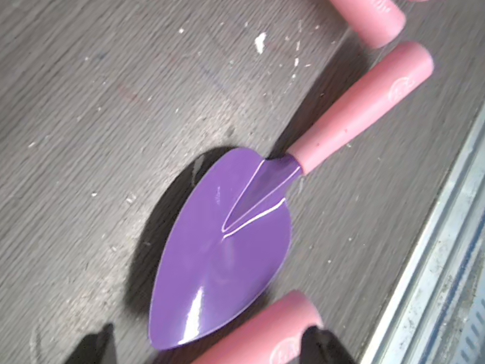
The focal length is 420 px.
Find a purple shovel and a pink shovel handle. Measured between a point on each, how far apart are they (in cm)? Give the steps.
Purple shovel: at (224, 253), depth: about 21.4 cm
Pink shovel handle: at (394, 78), depth: about 23.7 cm
Difference in the image plane: about 13.1 cm
Depth difference = 23.7 - 21.4 = 2.3 cm
Distance = sqrt(difference in the image plane^2 + depth difference^2) = sqrt(13.1^2 + 2.3^2) = 13.3 cm
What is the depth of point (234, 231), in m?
0.218
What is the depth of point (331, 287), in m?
0.261
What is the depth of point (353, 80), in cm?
26.8
